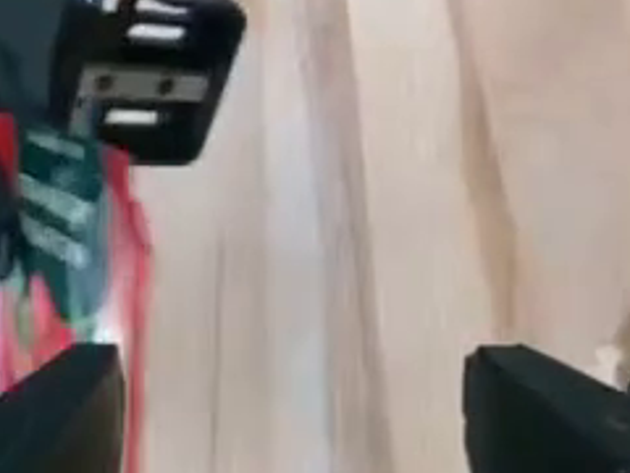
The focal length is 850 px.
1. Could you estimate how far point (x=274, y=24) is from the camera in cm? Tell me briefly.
Estimated at 38.8 cm.
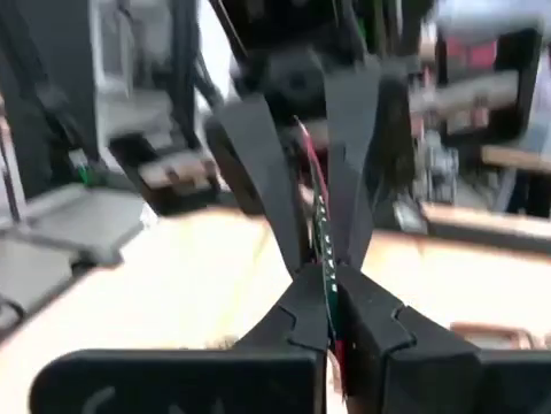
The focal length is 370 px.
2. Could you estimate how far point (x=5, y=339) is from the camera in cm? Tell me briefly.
Estimated at 34.6 cm.
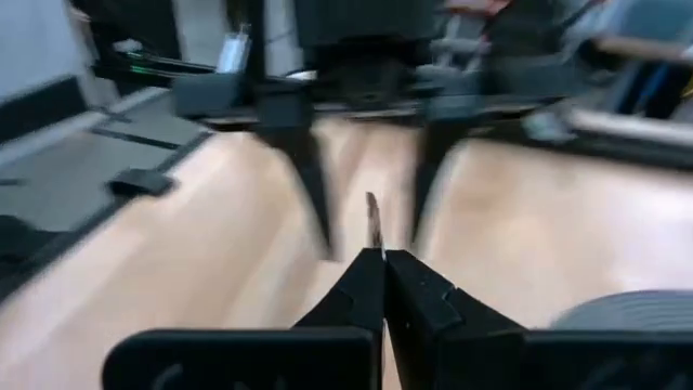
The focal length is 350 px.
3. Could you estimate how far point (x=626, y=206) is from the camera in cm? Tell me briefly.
Estimated at 36.5 cm.
